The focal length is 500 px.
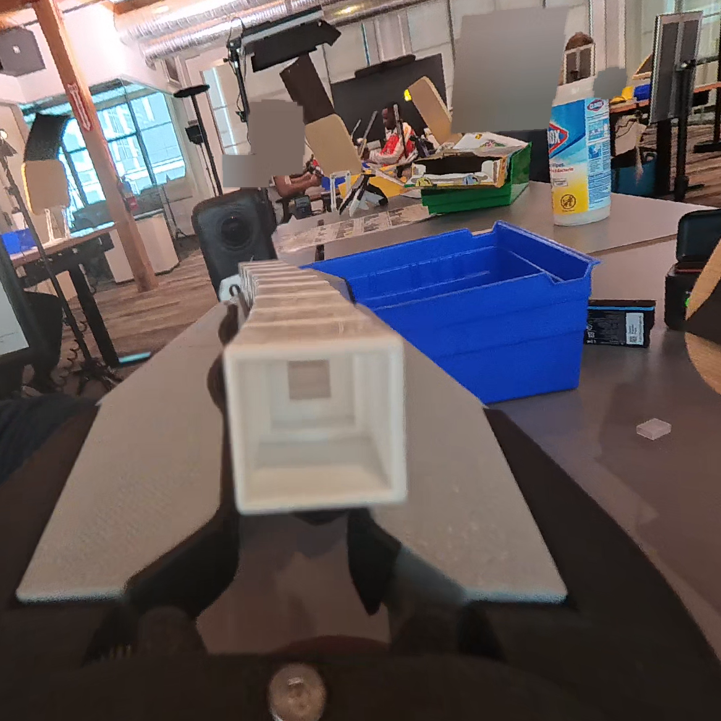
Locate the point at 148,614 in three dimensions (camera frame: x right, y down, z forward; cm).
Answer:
(-2.6, 3.1, 5.7)

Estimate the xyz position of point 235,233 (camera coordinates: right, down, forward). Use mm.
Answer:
(-81, -80, 302)

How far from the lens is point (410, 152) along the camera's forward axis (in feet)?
8.166

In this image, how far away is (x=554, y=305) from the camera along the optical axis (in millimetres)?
375

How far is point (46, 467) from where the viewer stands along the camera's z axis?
2.91 inches

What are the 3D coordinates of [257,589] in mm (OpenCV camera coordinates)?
(-60, 130, 277)

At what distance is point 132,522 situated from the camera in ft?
0.223

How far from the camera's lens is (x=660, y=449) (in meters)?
0.335

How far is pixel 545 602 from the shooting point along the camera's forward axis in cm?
6.7

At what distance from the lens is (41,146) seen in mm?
2056

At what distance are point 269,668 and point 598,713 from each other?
1.36 inches

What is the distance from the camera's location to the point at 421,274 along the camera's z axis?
1.854 feet

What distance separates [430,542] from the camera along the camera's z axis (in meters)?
0.072
